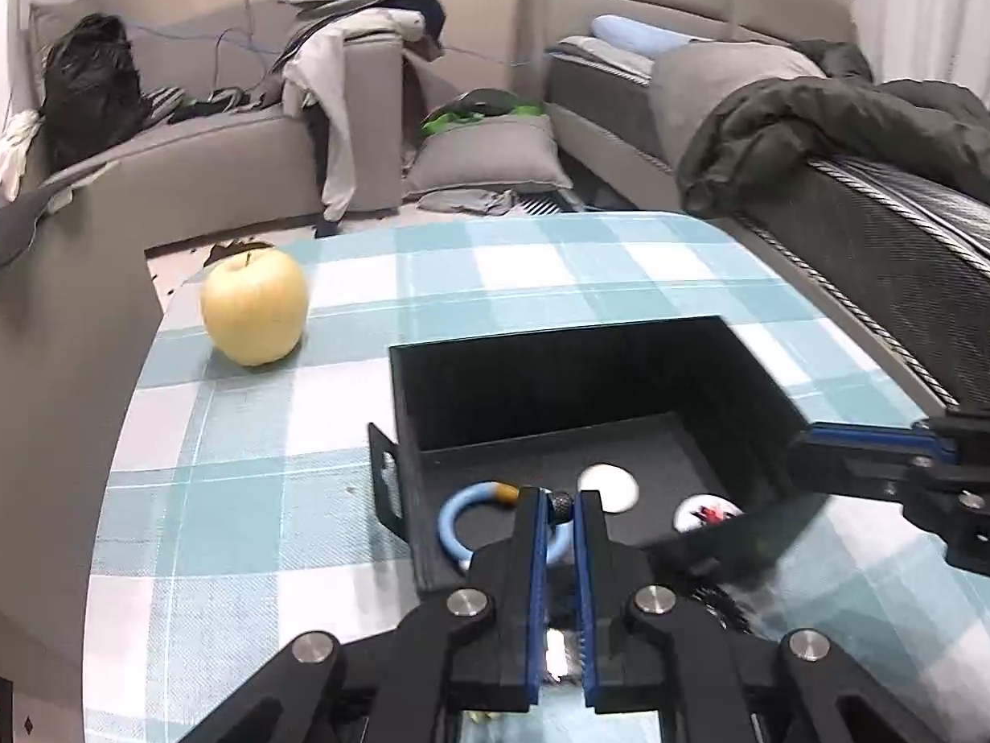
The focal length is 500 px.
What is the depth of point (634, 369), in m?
0.26
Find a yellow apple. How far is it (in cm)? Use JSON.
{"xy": [254, 299], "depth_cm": 25.3}
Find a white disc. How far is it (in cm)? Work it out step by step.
Position in the image: (616, 484)
Edge pixels: (588, 467), (632, 506)
Span in the image = sqrt((632 - 588)^2 + (506 - 467)^2) = 59 px
Real span ≈ 3.0 cm
Depth = focal length * real span / span in the image = 500 * 3.0 / 59 = 25.4 cm
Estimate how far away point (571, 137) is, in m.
1.45
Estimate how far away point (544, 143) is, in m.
1.41
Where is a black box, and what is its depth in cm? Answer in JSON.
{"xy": [669, 400], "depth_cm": 29.1}
